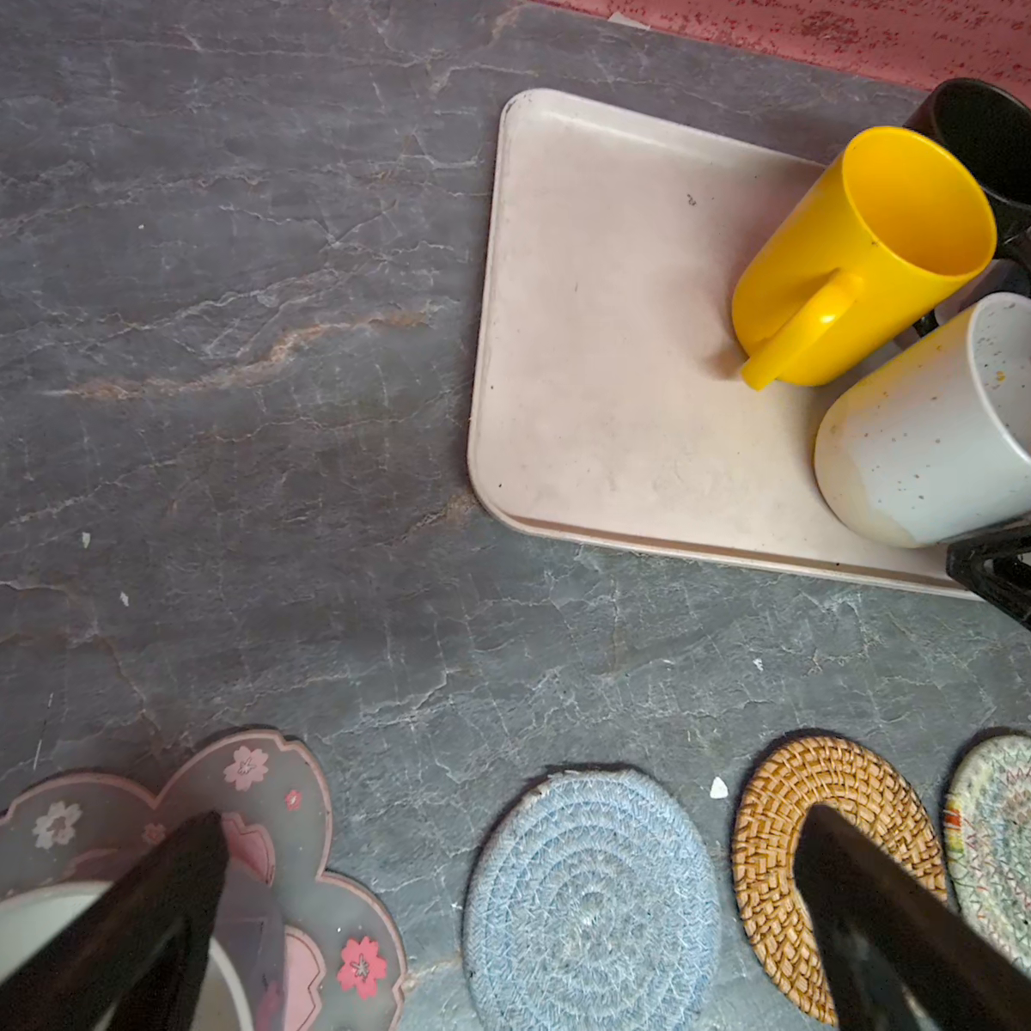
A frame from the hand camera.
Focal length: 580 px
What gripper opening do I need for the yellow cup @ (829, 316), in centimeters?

7.6 centimeters

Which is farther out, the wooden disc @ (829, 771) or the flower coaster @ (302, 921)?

the wooden disc

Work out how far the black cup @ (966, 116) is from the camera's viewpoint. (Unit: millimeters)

315 millimeters

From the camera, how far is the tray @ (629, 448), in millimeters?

304 millimeters

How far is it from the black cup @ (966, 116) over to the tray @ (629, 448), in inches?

9.9 inches

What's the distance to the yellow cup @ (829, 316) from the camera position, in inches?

9.9 inches

